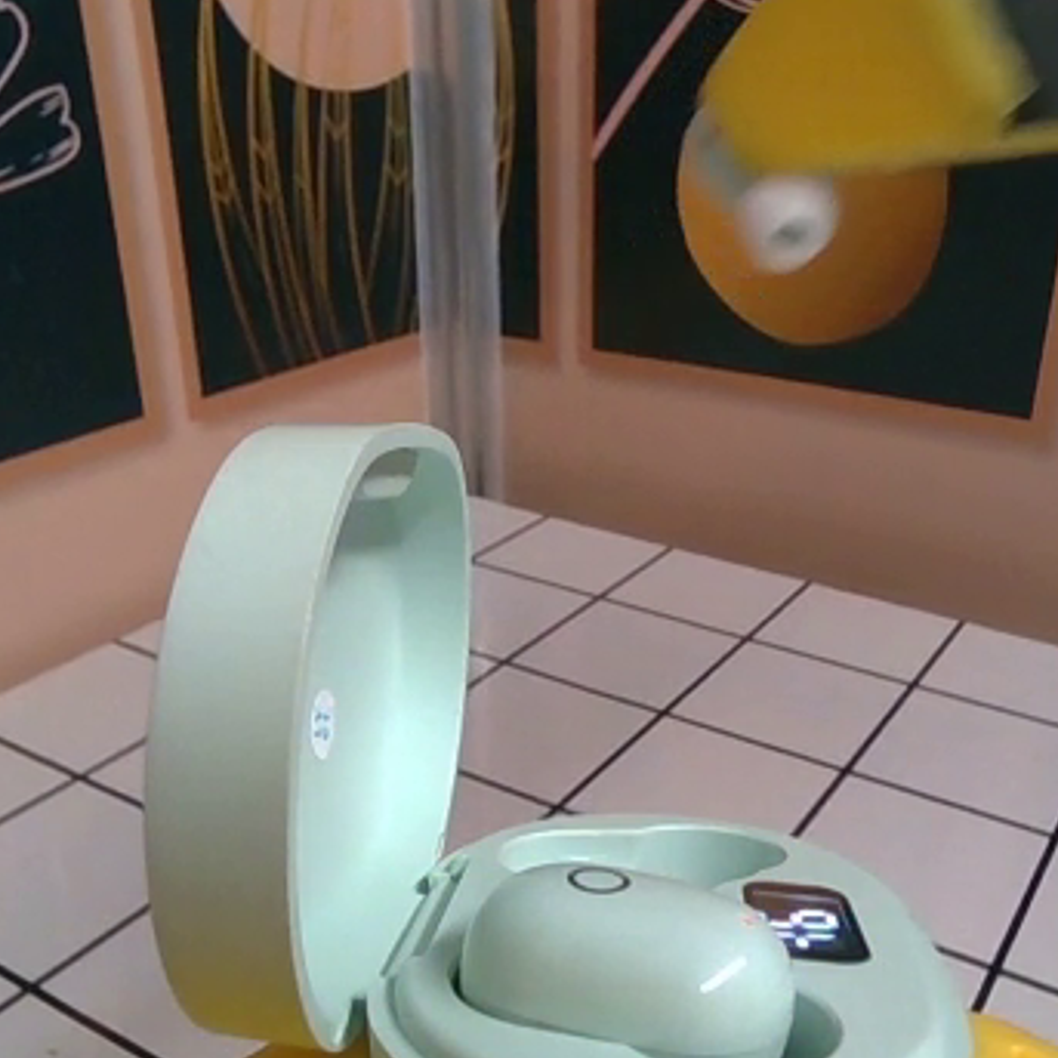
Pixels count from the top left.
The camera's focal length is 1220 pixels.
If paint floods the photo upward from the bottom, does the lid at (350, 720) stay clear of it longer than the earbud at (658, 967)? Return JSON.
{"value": "yes"}
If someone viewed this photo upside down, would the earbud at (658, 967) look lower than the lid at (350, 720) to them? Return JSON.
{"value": "no"}
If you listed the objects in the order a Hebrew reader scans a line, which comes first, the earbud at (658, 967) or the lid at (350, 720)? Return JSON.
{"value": "the earbud"}
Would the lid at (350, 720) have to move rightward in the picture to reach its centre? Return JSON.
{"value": "yes"}
